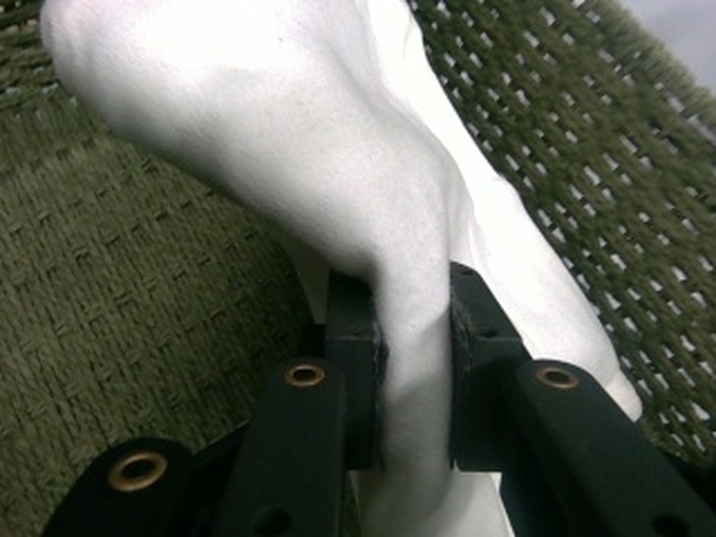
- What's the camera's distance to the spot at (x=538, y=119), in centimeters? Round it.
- About 19 centimeters.
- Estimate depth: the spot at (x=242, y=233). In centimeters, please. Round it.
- Around 22 centimeters.
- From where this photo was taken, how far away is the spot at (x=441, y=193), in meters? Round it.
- 0.10 meters.
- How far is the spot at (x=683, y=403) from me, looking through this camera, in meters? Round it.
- 0.19 meters from the camera.
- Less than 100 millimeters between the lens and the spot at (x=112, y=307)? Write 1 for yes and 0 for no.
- 0
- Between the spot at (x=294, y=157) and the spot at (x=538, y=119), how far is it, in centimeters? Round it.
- Straight line: 14 centimeters.
